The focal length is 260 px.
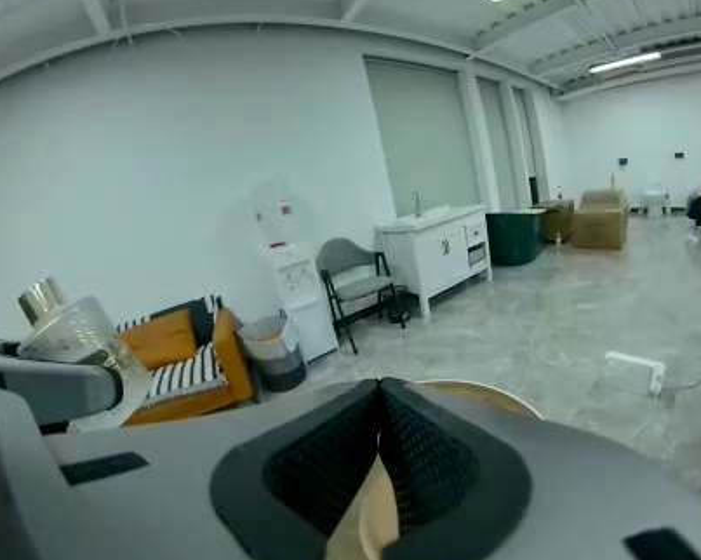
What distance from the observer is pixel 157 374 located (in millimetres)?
1376

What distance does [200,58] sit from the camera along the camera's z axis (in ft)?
4.748

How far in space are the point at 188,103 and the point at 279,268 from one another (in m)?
1.381

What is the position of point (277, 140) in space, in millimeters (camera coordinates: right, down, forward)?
(-586, -1056, 1828)

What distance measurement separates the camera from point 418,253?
200.4 centimetres

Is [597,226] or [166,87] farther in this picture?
[597,226]

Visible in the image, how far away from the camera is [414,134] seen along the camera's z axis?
2567mm

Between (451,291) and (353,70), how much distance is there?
2.340m

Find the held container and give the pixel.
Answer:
(72,329)

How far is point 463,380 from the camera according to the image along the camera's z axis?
1366 mm

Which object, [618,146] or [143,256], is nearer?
[143,256]

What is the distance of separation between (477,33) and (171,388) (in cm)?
445.8

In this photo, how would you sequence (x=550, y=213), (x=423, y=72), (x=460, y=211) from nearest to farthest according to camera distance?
(x=460, y=211)
(x=423, y=72)
(x=550, y=213)

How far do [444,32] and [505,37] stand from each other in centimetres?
74.2

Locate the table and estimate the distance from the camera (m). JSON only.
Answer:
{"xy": [493, 395], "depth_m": 0.668}

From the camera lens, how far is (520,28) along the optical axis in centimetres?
173.8

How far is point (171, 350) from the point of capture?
4.887 feet

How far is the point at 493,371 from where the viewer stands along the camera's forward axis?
1339 mm

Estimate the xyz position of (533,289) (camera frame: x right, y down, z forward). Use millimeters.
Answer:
(1637, 127, 2049)
